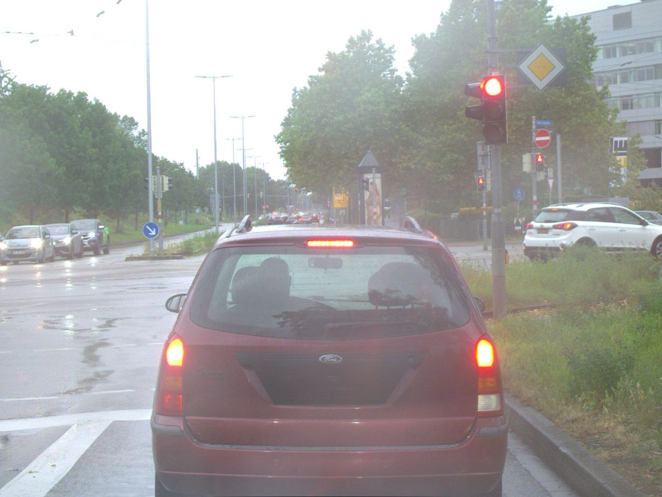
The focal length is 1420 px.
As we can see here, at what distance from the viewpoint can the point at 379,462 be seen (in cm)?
607

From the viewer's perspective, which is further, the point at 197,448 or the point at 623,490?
the point at 623,490

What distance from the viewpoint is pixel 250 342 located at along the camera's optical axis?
623 cm

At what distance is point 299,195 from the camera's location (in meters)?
6.12

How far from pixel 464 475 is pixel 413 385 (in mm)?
431

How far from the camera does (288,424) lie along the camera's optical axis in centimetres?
609

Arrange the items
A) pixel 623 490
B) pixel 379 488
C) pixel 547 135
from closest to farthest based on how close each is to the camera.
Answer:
1. pixel 379 488
2. pixel 623 490
3. pixel 547 135

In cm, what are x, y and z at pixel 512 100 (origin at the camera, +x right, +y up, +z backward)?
(212, 172, -1663)

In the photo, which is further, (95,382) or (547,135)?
(547,135)

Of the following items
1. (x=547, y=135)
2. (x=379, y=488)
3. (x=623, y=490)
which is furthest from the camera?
(x=547, y=135)

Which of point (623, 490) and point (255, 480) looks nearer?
point (255, 480)

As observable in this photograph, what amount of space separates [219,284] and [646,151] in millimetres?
2410

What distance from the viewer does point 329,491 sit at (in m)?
6.05

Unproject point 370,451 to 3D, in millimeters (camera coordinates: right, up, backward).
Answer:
(172, -865, -6085)

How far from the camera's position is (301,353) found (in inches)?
240

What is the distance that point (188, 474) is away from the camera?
603 cm

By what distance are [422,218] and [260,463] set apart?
1258 mm

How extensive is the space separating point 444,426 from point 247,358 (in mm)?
895

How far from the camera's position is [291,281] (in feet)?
20.4

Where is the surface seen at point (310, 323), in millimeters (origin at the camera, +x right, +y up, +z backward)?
(-90, -321, -6139)

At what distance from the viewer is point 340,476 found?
6041 millimetres

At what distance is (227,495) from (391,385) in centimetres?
84

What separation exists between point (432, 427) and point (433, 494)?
0.30m
